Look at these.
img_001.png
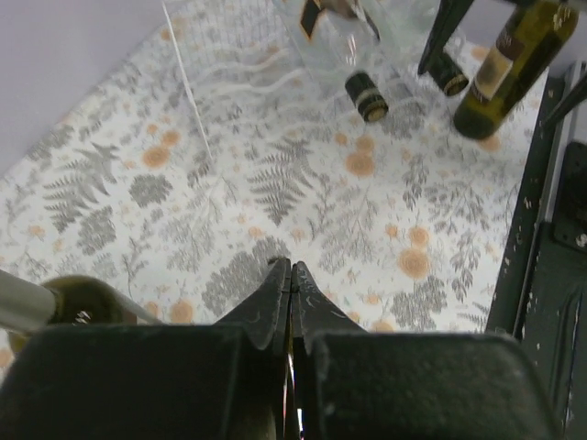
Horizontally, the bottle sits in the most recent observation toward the right.
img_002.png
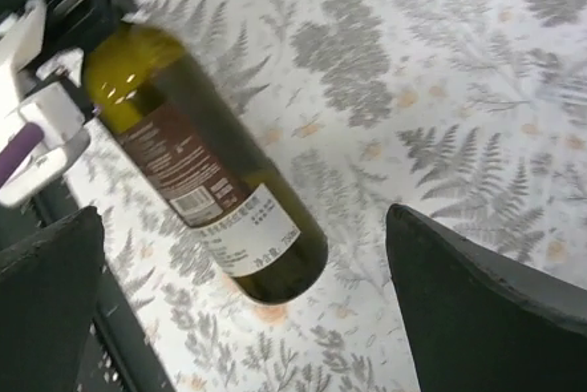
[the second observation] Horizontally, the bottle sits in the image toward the left.
